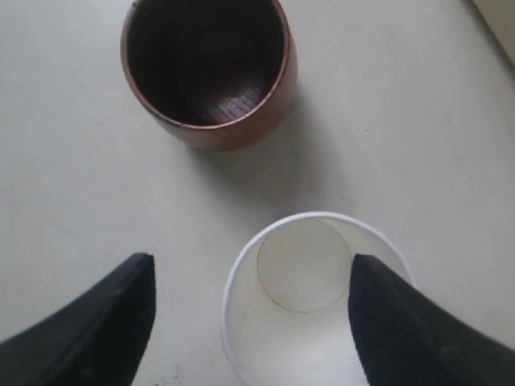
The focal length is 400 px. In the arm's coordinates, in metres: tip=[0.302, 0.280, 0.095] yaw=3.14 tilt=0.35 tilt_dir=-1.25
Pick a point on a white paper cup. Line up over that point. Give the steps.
White paper cup: at (314, 322)
Spot straight below the gripper: (272, 228)
Error right in the image ≈ 0.024 m
Error up in the image ≈ -0.047 m
Image right, in the arm's axes = (cos(yaw), sin(yaw)) = (cos(3.14), sin(3.14)) = (-1.000, 0.002)
Image up, in the arm's axes = (-sin(yaw), cos(yaw)) = (-0.002, -1.000)
Move = error right × image right + error up × image up = 0.024 × (-1.000, 0.002) + (-0.047) × (-0.002, -1.000) = (-0.024, 0.047) m
New position = tip + move = (0.302, 0.280) + (-0.024, 0.047) = (0.278, 0.327) m
Length of the move = √((-0.024)² + 0.047²) = 0.053 m
Lined up before the move (within 0.02 m)? 0.053 ≥ 0.02, so no
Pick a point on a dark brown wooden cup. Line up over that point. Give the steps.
Dark brown wooden cup: at (206, 72)
Spot straight below the gripper: (272, 228)
Error right in the image ≈ -0.037 m
Error up in the image ≈ 0.084 m
Image right, in the arm's axes = (cos(yaw), sin(yaw)) = (cos(3.14), sin(3.14)) = (-1.000, 0.002)
Image up, in the arm's axes = (-sin(yaw), cos(yaw)) = (-0.002, -1.000)
Move = error right × image right + error up × image up = -0.037 × (-1.000, 0.002) + 0.084 × (-0.002, -1.000) = (0.037, -0.084) m
New position = tip + move = (0.302, 0.280) + (0.037, -0.084) = (0.339, 0.196) m
Length of the move = √(0.037² + (-0.084)²) = 0.092 m
Lined up before the move (within 0.02 m)? 0.092 ≥ 0.02, so no
